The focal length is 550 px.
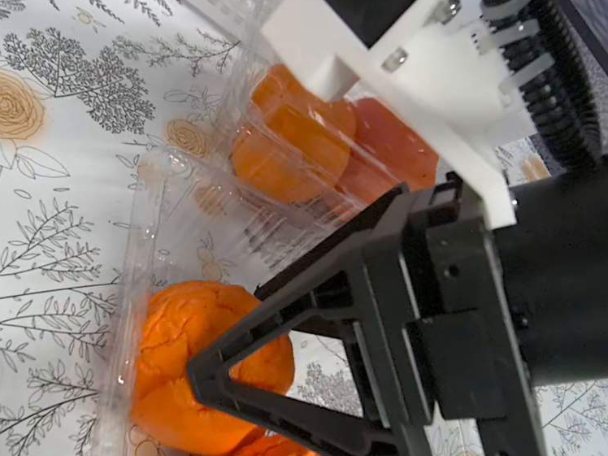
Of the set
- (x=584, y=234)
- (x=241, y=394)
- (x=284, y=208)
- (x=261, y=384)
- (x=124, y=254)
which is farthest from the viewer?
(x=284, y=208)

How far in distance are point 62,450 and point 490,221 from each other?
16.0 centimetres

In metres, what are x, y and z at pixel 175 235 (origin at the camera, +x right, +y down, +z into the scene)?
(-0.067, 0.004, 0.274)

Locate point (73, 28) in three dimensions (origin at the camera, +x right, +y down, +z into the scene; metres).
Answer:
(-0.132, -0.107, 0.297)

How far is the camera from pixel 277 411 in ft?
0.55

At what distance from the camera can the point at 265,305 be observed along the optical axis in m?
0.17

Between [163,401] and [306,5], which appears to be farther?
[163,401]

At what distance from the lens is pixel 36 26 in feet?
0.91

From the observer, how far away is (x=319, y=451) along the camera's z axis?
16.1 centimetres

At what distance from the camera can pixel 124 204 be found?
0.858ft

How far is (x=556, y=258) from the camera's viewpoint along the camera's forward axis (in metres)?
0.15

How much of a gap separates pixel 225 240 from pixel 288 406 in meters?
0.14

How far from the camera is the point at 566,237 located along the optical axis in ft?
0.50

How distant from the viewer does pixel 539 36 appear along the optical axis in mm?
148

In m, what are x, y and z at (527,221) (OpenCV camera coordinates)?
(0.056, -0.001, 0.157)

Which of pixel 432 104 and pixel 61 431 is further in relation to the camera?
pixel 61 431

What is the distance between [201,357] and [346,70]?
3.73 inches

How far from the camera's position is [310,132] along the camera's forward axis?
304mm

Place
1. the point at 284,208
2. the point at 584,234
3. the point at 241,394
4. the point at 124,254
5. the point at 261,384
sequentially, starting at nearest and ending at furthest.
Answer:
1. the point at 584,234
2. the point at 241,394
3. the point at 261,384
4. the point at 124,254
5. the point at 284,208

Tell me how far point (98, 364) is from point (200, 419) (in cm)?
5.5

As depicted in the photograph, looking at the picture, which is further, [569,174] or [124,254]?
[124,254]

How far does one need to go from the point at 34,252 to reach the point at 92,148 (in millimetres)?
67

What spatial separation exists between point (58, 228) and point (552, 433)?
36.5cm
